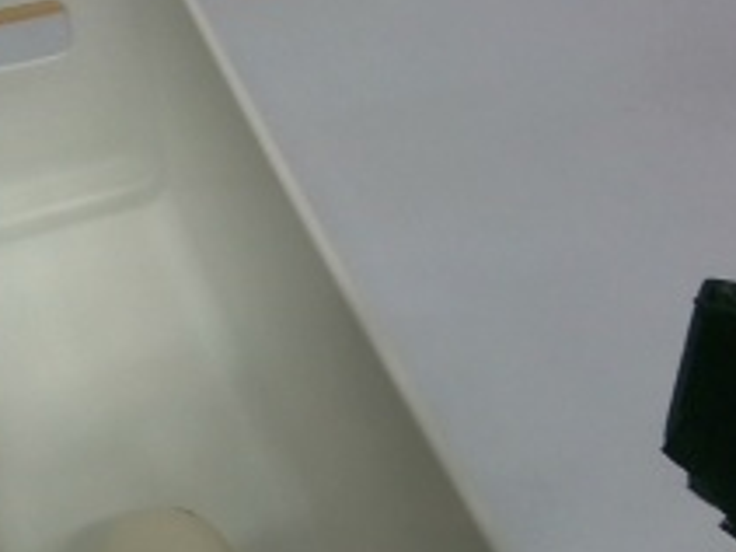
| measured depth of the spot at column 566, row 190 | 320 millimetres. |
| more remote of the spot at column 455, row 358 and the spot at column 340, row 277 | The spot at column 455, row 358. |
| distance between the spot at column 455, row 358 and the spot at column 340, row 277 | 115 millimetres. |
| the spot at column 120, row 434 / the spot at column 622, row 106 distance | 259 millimetres. |
| which farther the spot at column 15, row 417 vs the spot at column 622, row 106 | The spot at column 622, row 106. |
| depth to the spot at column 120, row 434 | 225 millimetres. |
| dist the spot at column 566, row 190 to the spot at column 315, row 525 | 174 millimetres. |
